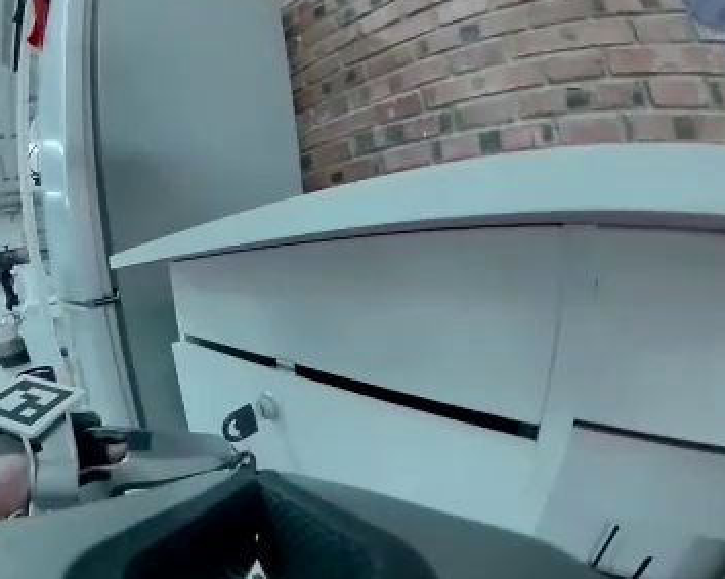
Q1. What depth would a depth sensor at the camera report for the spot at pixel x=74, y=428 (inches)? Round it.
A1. 5

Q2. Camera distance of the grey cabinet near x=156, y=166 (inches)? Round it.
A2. 18

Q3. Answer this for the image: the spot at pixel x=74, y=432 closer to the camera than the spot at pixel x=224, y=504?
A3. no

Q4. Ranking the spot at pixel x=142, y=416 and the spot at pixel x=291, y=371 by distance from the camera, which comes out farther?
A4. spot at pixel x=142, y=416

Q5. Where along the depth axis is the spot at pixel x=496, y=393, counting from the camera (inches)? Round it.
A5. 6

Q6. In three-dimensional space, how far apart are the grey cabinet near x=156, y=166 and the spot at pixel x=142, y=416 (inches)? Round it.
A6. 18

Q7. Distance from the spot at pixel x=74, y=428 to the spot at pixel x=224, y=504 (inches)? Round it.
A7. 6

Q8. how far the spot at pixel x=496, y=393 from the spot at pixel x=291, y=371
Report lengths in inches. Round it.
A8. 5

